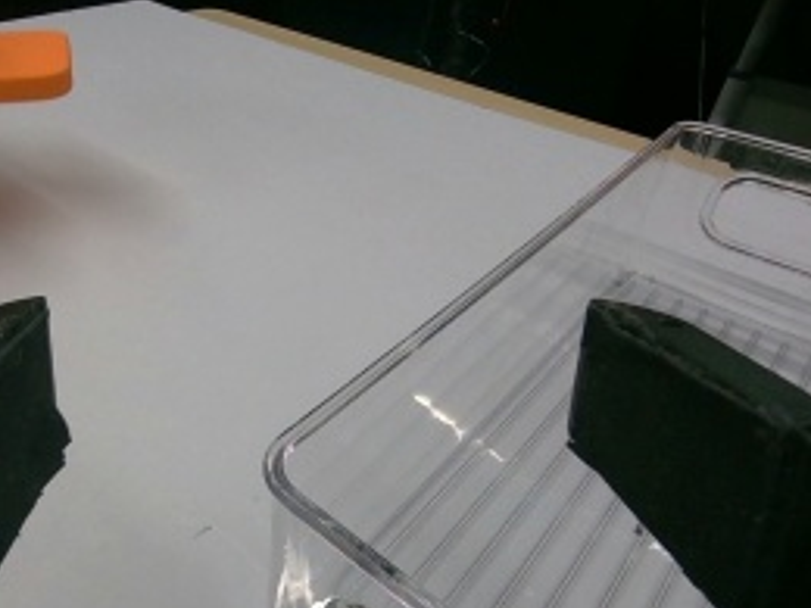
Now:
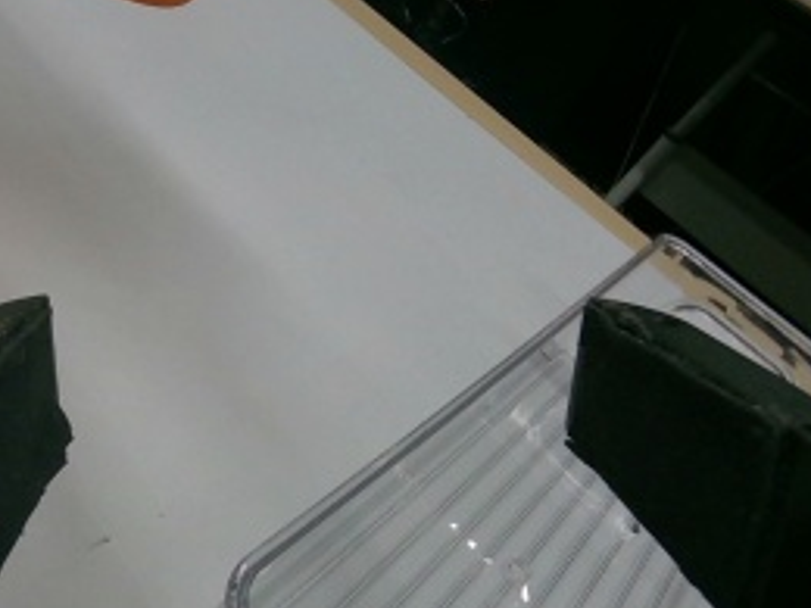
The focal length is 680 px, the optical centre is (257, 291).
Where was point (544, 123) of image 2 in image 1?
[600, 110]
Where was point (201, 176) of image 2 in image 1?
[238, 229]
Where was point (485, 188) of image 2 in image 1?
[516, 163]
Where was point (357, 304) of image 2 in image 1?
[409, 291]
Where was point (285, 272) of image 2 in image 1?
[333, 283]
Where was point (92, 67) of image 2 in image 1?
[124, 174]
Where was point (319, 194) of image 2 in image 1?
[352, 213]
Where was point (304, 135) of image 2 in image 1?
[326, 171]
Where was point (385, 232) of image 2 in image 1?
[423, 226]
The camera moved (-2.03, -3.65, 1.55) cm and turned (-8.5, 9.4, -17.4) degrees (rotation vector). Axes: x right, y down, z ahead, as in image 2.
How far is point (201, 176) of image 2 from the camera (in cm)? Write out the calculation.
In image 1: (238, 229)
Lens distortion: small
With the camera's turn undone = (238, 229) rotated by (8.5, -9.4, 17.4) degrees = (161, 104)
Disparity in y = 104 - 176 = -72 px
Pixels from centre = 104 - 291 = -187 px
Depth = (focal length × move down - pixels from centre × move ahead) / disparity = (680 × (-3.65) - (-187) × 1.55) / (-72) = (-2482 - (-289.85)) / (-72) = -2192.15 / (-72) = 30.4 cm
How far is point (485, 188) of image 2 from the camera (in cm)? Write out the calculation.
In image 1: (516, 163)
Lens distortion: small
With the camera's turn undone = (516, 163) rotated by (8.5, -9.4, 17.4) degrees = (442, 132)
Disparity in y = 132 - 188 = -56 px
Pixels from centre = 132 - 291 = -159 px
Depth = (focal length × move down - pixels from centre × move ahead) / disparity = (680 × (-3.65) - (-159) × 1.55) / (-56) = (-2482 - (-246.45)) / (-56) = -2235.55 / (-56) = 39.9 cm
